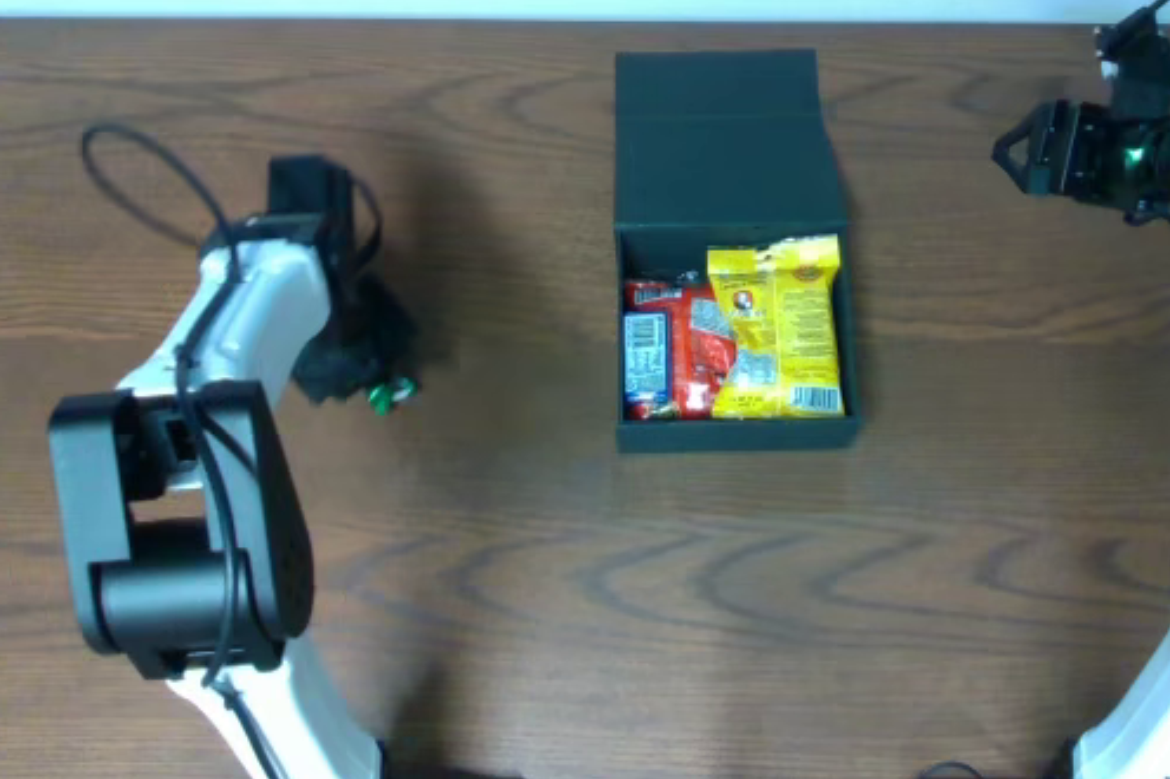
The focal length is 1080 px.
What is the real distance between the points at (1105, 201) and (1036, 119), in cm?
7.8
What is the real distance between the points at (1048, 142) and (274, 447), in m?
0.564
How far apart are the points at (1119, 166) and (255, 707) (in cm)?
64.1
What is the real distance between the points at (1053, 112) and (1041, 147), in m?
0.025
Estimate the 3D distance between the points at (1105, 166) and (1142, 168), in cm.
3.4
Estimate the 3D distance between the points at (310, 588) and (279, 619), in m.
0.050
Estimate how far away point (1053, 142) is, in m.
0.774
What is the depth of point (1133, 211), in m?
0.798
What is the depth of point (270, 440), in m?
0.507
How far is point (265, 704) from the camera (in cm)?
55.6
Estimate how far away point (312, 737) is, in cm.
60.1
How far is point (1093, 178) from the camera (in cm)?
77.0
